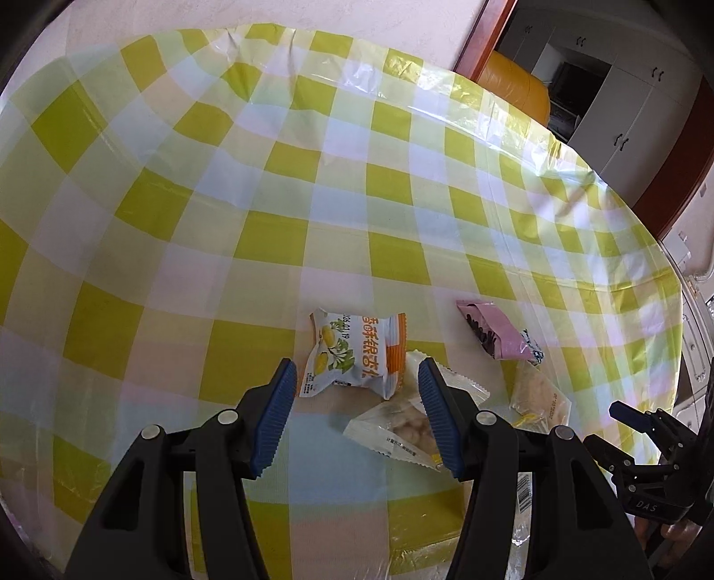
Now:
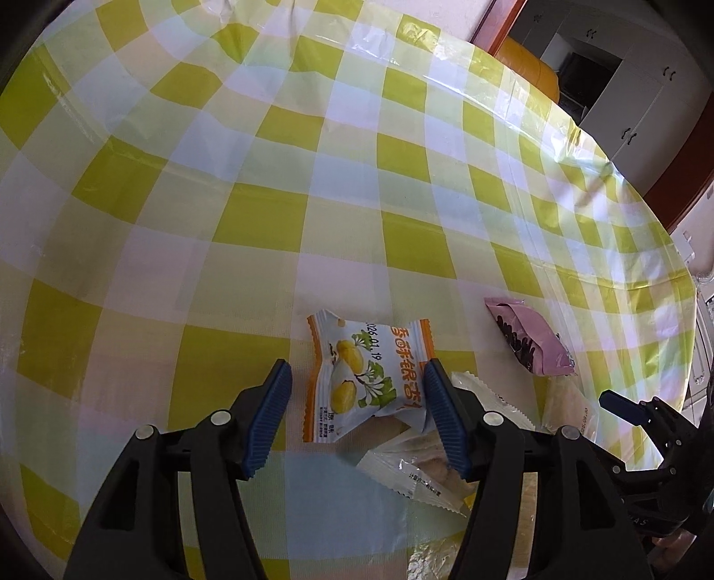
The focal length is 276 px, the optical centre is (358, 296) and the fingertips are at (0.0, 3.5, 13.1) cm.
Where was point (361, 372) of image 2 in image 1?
[332, 346]
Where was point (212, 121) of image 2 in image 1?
[227, 157]
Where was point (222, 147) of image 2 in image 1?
[236, 179]
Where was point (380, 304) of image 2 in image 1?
[364, 305]
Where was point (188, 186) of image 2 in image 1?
[211, 213]
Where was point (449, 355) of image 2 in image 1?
[423, 345]
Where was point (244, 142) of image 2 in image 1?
[254, 175]
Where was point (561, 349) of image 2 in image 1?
[522, 339]
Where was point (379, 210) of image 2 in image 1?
[366, 231]
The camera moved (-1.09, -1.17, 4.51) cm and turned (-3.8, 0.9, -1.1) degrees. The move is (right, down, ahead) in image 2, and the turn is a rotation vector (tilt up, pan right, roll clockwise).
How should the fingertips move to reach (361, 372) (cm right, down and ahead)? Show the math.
Match in image 1: (332, 346)
Lens distortion: small
With the camera's turn undone = (332, 346) rotated by (3.8, -0.9, 1.1) degrees = (327, 327)
Disparity in y = 327 - 372 = -45 px
Pixels from centre = 327 - 296 = 31 px
Depth = (focal length * move down - pixels from centre * move ahead) / disparity = (276 * (-1.17) - 31 * 4.51) / (-45) = (-322.92 - 139.81) / (-45) = -462.73 / (-45) = 10.3 cm
Right of the camera = (x - centre x) * depth / focal length = (361 - 358) * 10.3 / 276 = 0.1 cm
Down from the camera = (y - centre y) * depth / focal length = (372 - 296) * 10.3 / 276 = 2.8 cm
From the fingertips = (right, down, depth) - fingertips = (0.1, 2.8, 10.3) - (0.0, 3.5, 13.1) = (0.1, -0.7, -2.8) cm
Would closing now pinch that exact spot? maybe
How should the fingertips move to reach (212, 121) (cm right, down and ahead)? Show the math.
Match in image 1: (227, 157)
Lens distortion: too large to triangulate
Depth by eye ≈ 16.6 cm
Right of the camera ≈ -11.8 cm
Down from the camera ≈ -14.2 cm
From the fingertips = (right, down, depth) - fingertips = (-11.8, -14.2, 16.6) - (0.0, 3.5, 13.1) = (-11.8, -17.7, 3.5) cm
Would closing now pinch that exact spot? no
